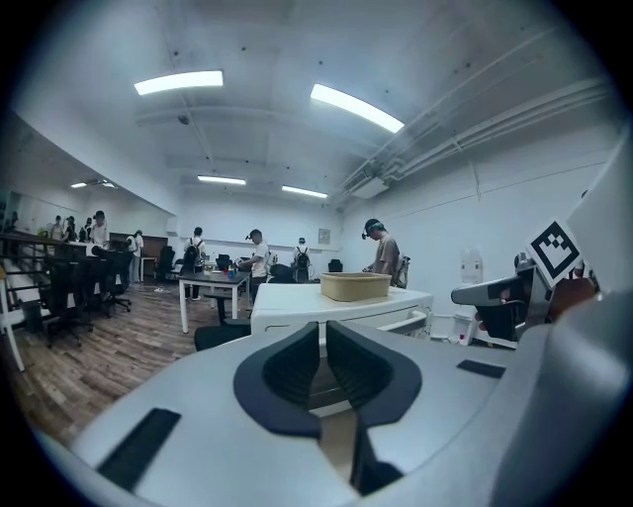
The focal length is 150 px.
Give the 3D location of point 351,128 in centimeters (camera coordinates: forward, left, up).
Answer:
(215.2, -59.7, 213.4)

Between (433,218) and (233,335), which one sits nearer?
(233,335)

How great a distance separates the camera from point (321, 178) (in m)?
3.840

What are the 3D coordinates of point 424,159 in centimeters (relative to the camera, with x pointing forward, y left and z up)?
(192.6, -176.9, 148.9)

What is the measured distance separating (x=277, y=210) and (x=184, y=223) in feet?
9.327

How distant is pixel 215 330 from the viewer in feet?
3.188

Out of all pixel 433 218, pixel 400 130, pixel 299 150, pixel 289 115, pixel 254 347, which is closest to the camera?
pixel 254 347

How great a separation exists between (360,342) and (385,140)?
3279 mm

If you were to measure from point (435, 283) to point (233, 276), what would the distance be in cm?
320.0

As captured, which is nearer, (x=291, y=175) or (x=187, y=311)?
(x=187, y=311)

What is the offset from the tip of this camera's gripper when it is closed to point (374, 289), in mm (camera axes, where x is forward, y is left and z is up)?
(187, -111, -30)

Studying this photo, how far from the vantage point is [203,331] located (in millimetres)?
915

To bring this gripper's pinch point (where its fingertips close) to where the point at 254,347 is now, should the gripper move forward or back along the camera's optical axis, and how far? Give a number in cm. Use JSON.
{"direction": "back", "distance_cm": 4.2}

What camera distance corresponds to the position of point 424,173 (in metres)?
2.367

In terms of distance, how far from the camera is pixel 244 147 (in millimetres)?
2644

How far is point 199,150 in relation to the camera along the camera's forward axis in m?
2.455

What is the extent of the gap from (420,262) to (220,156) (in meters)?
4.846

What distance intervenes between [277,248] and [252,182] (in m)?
2.053

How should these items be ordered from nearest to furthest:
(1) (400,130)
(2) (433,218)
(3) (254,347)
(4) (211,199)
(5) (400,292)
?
(3) (254,347), (5) (400,292), (1) (400,130), (2) (433,218), (4) (211,199)

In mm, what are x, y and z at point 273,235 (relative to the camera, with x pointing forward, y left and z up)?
(4359, 1318, 448)

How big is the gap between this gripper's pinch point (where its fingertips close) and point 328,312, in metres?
0.123

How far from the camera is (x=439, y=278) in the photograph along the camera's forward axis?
2003 millimetres

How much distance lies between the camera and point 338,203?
16.304 feet

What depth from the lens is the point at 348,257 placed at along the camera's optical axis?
4.655 meters

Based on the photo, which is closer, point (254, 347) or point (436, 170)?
point (254, 347)

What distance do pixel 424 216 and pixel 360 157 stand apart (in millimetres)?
1806

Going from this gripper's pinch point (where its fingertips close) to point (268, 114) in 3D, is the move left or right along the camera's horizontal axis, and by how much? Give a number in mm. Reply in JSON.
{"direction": "left", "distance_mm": 804}
